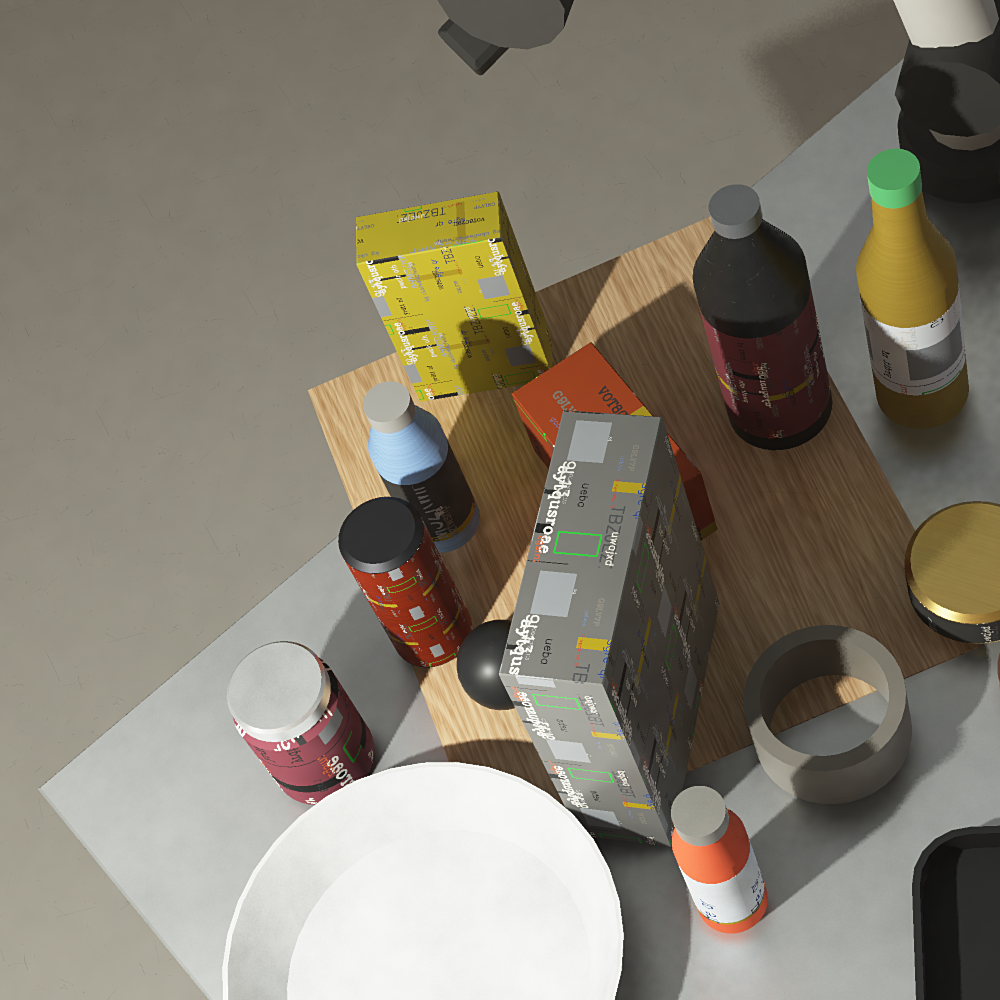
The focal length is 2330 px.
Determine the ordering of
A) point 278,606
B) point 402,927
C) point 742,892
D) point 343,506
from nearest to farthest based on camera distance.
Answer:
1. point 742,892
2. point 402,927
3. point 278,606
4. point 343,506

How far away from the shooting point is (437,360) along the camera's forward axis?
61.60 inches

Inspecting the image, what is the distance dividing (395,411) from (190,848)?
1.010ft

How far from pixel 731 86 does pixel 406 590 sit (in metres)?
1.486

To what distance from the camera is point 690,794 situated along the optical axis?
49.97 inches

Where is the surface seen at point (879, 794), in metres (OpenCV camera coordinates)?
(0.226, 0.175, 1.386)

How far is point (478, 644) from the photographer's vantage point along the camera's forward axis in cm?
143.4

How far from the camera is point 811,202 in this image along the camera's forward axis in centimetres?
162.0

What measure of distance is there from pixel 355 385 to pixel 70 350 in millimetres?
1223

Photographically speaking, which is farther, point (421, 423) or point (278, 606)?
point (278, 606)

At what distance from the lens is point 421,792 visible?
1420mm

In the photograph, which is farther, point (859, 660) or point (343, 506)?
point (343, 506)

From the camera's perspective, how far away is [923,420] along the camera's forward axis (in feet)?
4.918

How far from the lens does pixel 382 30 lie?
292.7cm

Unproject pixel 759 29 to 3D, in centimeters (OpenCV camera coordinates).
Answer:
(31.1, -56.3, 278.8)

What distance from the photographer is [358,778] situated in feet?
4.774

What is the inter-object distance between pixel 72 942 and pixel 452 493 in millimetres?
1068

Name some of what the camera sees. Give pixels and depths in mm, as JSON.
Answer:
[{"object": "box", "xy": [454, 295], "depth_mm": 1504}]
